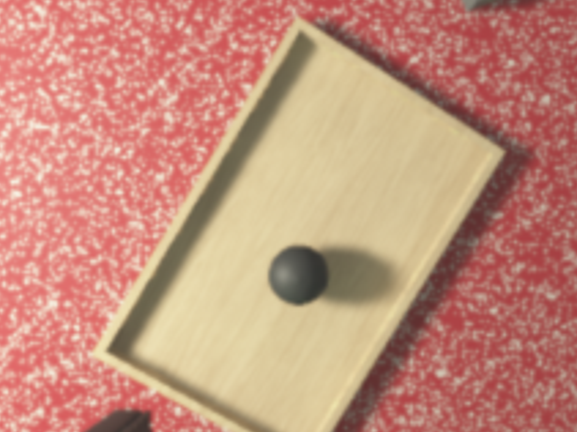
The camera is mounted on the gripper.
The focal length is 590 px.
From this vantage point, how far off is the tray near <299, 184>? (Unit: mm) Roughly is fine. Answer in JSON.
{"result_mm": 434}
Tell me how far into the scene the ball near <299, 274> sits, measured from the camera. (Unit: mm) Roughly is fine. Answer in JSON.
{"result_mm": 395}
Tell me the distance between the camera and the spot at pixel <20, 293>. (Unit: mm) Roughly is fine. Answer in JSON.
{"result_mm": 453}
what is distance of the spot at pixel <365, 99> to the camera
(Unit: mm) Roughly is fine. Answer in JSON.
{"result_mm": 428}
